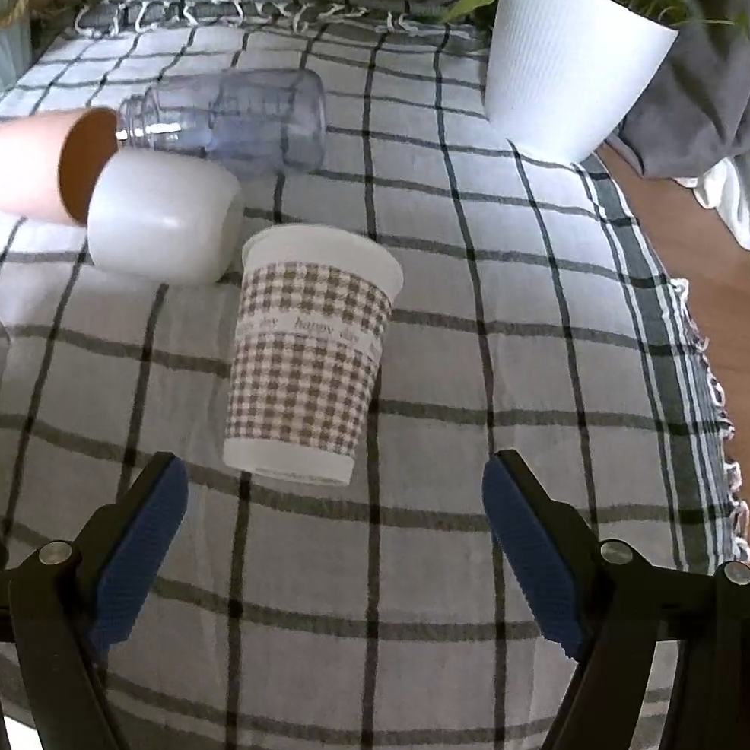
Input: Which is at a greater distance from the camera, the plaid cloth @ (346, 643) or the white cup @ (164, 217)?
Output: The more distant is the white cup.
